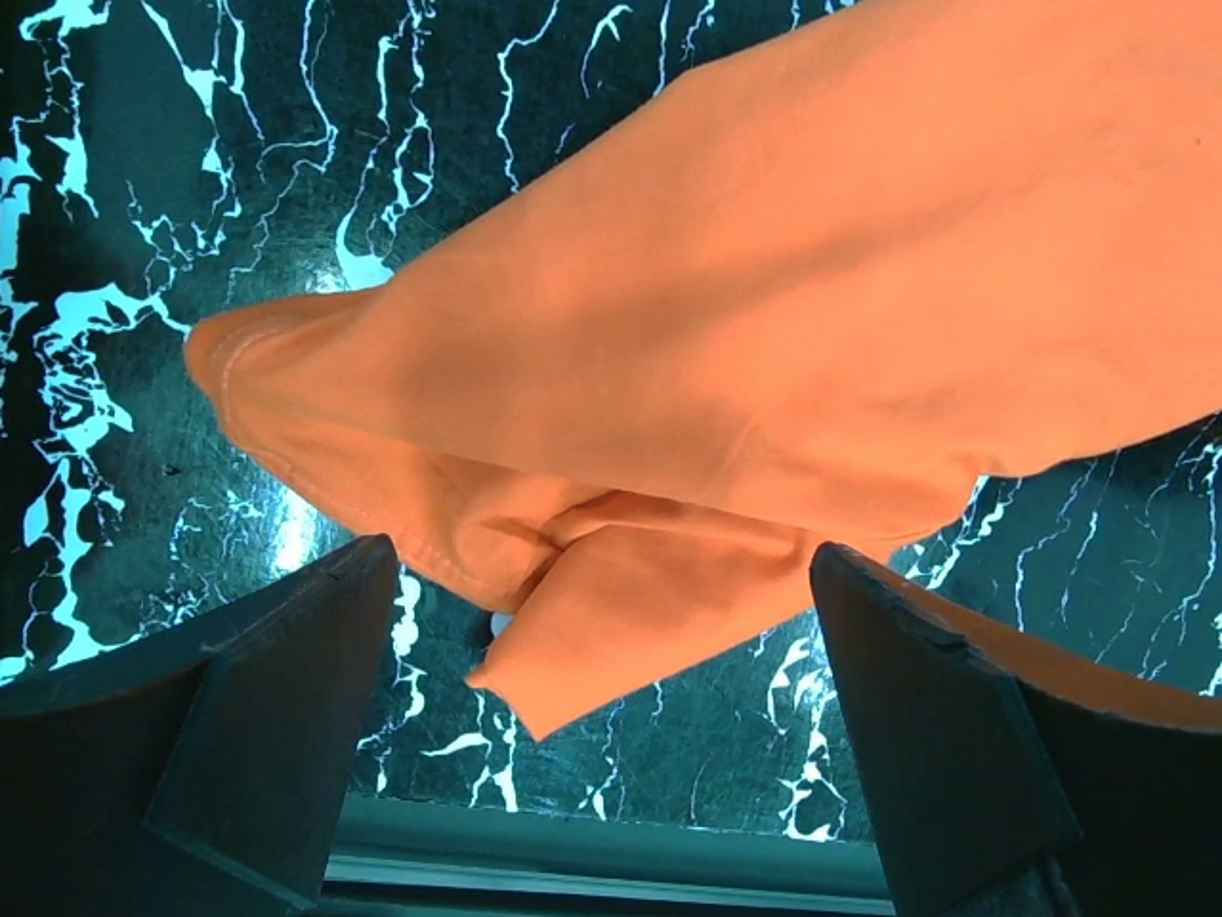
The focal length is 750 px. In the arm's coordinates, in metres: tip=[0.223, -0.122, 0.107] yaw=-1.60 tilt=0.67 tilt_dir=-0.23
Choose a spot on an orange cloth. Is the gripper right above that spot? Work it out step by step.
Orange cloth: pixel (892, 258)
Going straight down, the gripper lands at: (568, 480)
Error right in the image ≈ 0.086 m
Error up in the image ≈ 0.064 m
Image right, in the arm's axes = (cos(yaw), sin(yaw)) = (cos(-1.60), sin(-1.60)) = (-0.029, -1.000)
Image up, in the arm's axes = (-sin(yaw), cos(yaw)) = (1.000, -0.029)
Move = error right · image right + error up · image up = 0.086 · (-0.029, -1.000) + 0.064 · (1.000, -0.029) = (0.062, -0.088) m
Target = tip + move = (0.223, -0.122) + (0.062, -0.088) = (0.285, -0.210) m
Length of the move = √(0.062² + (-0.088)²) = 0.108 m
Lined up (within 0.02 m)? 0.108 ≥ 0.02, so no
